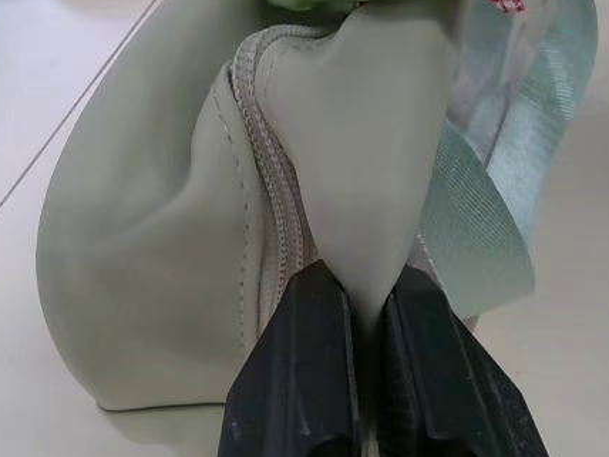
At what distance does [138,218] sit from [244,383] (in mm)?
63

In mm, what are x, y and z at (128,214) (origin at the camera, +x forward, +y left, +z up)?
(119, 37, 3)

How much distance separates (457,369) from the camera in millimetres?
66

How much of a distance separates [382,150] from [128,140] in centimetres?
6.1

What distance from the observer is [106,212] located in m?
0.120

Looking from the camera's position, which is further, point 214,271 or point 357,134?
point 214,271

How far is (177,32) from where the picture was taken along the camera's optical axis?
0.390 feet

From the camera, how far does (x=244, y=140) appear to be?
0.102 m

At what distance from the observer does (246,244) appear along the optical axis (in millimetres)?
108

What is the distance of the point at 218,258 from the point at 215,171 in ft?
0.057

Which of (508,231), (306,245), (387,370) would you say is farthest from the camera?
(508,231)

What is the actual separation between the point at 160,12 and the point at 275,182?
0.053 m

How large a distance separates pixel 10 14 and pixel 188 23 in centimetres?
34.8

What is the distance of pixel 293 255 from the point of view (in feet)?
0.338

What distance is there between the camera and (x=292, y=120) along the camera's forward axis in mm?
94

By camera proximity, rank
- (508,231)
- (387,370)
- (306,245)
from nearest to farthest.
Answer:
(387,370) < (306,245) < (508,231)

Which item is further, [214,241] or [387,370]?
[214,241]

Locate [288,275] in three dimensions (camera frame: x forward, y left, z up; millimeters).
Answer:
(106, 3, -9)

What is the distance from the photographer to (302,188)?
0.092 m

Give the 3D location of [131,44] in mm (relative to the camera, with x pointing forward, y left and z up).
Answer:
(123, 38, 40)

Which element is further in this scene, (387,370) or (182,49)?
(182,49)

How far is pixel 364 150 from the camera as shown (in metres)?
0.084
